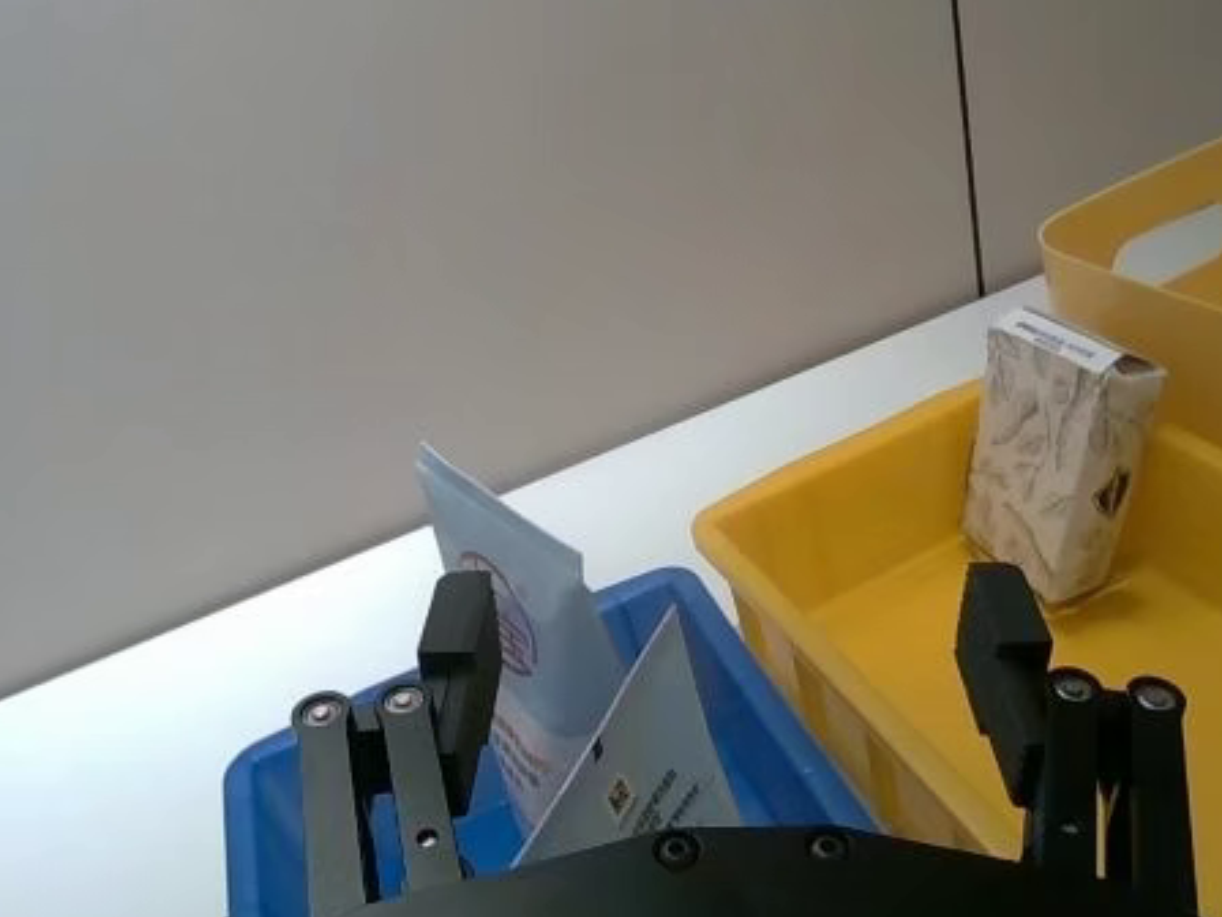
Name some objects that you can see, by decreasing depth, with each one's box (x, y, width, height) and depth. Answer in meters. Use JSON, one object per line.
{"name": "marble patterned box", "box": [963, 308, 202, 295], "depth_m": 0.394}
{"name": "white paper packet", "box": [417, 445, 208, 390], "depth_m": 0.269}
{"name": "white paper packet", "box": [516, 611, 223, 254], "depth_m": 0.205}

